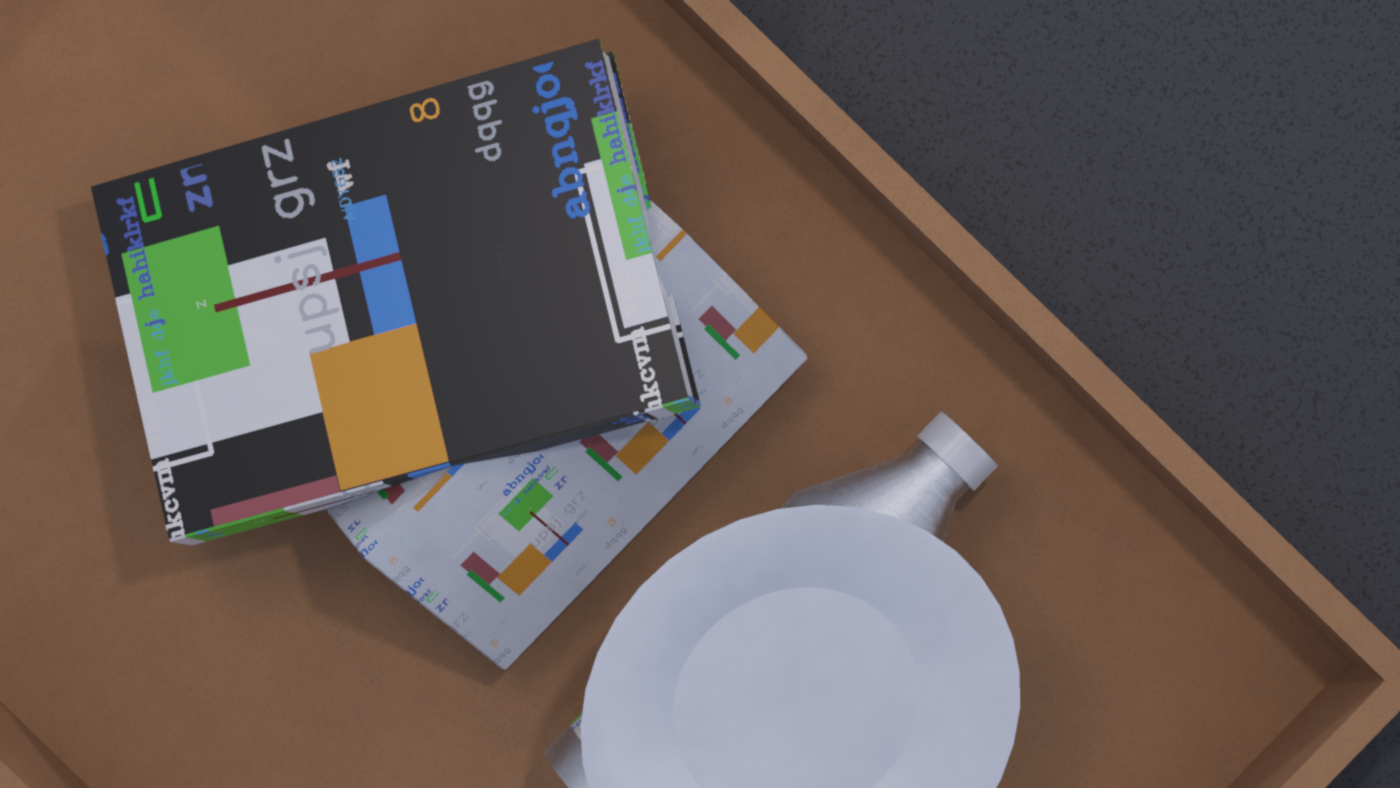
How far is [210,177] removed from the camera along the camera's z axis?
125.0 cm

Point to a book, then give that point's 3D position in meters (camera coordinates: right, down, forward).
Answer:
(393, 294), at (-0.112, -0.036, 1.232)

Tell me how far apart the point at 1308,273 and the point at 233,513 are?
0.426m

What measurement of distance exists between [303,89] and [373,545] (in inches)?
7.73

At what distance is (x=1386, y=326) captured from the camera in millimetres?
1313

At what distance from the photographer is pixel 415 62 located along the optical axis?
1310mm

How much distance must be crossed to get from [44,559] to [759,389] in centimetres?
28.8

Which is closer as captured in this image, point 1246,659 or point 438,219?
point 438,219

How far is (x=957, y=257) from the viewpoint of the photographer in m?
1.238

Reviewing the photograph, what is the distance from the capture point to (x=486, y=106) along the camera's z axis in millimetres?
1233

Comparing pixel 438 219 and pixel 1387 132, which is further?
pixel 1387 132

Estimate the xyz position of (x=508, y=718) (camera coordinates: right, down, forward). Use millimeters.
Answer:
(-75, 127, 1312)

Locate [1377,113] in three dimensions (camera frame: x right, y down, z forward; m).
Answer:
(0.265, -0.110, 1.312)

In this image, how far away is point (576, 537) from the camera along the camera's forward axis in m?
1.269

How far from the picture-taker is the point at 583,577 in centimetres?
128.0

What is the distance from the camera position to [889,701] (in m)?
1.249

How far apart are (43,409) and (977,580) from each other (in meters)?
0.372
